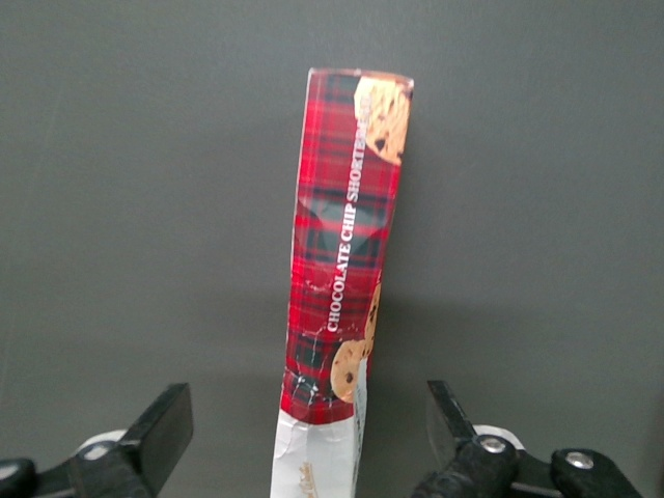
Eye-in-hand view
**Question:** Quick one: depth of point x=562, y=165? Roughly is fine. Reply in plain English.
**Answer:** Point x=562, y=165 appears at a camera distance of 23 centimeters.

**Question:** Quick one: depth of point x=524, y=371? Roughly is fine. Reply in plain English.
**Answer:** Point x=524, y=371 appears at a camera distance of 26 centimeters.

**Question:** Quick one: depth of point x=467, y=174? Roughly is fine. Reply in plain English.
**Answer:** Point x=467, y=174 appears at a camera distance of 24 centimeters.

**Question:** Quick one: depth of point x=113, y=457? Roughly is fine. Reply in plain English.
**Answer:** Point x=113, y=457 appears at a camera distance of 10 centimeters.

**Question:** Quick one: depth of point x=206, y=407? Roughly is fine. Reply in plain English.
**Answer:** Point x=206, y=407 appears at a camera distance of 28 centimeters.

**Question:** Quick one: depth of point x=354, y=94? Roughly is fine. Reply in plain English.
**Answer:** Point x=354, y=94 appears at a camera distance of 15 centimeters.

